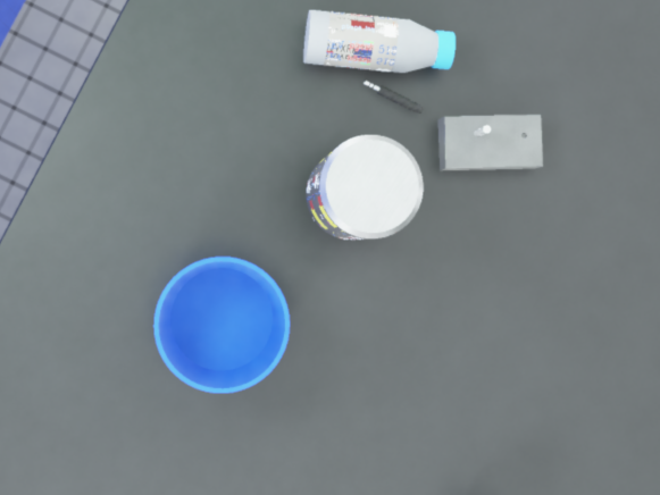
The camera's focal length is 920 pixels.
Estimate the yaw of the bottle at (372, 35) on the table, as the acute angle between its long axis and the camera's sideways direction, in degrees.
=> About 5°
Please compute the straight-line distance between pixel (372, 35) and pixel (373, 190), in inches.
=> About 6 in
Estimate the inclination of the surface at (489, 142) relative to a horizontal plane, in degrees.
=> About 0°
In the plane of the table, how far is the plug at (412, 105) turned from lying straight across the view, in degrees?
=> About 26°
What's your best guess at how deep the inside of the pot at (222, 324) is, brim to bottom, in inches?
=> About 2 in
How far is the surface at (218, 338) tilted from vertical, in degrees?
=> About 90°
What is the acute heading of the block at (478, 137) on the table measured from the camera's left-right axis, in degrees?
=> About 2°
